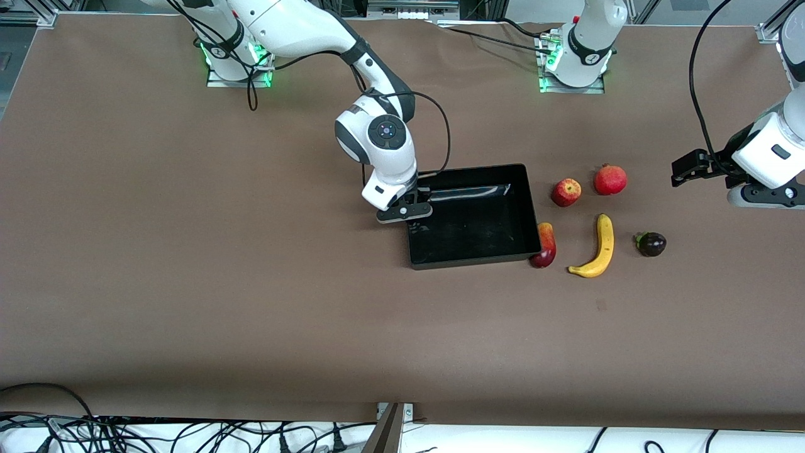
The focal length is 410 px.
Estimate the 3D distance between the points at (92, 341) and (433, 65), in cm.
118.7
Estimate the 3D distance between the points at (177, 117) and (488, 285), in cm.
102.8
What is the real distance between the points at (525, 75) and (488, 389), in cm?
92.1
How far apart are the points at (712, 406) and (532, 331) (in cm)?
44.2
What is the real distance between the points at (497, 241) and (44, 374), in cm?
116.9
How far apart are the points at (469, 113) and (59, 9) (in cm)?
139.6
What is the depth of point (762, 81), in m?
1.266
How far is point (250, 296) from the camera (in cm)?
104.9
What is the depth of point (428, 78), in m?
1.259
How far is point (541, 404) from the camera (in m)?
0.970
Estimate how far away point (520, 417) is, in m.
0.963
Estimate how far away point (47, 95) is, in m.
1.250
